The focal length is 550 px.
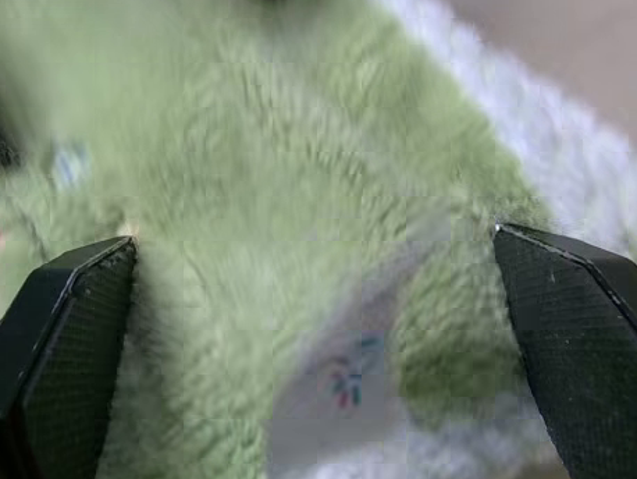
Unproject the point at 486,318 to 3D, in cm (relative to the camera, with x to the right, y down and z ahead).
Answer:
(2.7, 1.2, 9.2)

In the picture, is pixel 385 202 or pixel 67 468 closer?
pixel 67 468

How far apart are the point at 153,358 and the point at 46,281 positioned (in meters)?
0.024

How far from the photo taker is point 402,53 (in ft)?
0.372

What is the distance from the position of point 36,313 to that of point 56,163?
0.156ft

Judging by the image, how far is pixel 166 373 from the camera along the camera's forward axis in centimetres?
8.8

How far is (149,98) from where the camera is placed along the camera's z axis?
106 millimetres

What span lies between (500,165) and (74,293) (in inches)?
2.95

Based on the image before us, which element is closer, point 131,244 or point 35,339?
point 35,339

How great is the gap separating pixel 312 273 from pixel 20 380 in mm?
47

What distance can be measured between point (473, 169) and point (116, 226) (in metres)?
0.066

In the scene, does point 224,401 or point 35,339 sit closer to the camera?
point 35,339

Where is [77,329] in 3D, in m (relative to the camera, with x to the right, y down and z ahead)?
(-0.032, 0.012, 0.070)

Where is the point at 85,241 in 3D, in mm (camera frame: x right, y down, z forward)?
(-43, 0, 98)

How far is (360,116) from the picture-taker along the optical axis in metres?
0.105

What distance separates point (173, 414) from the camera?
8.5 cm

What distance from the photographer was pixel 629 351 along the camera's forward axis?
0.224 feet

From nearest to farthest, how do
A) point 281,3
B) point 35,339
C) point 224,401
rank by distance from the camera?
point 35,339
point 224,401
point 281,3

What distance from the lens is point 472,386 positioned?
0.089 m

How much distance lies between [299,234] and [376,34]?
0.165 feet

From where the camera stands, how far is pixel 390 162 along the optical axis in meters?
0.100

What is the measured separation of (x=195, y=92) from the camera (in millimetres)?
105

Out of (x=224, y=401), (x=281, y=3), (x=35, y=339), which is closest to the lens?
(x=35, y=339)
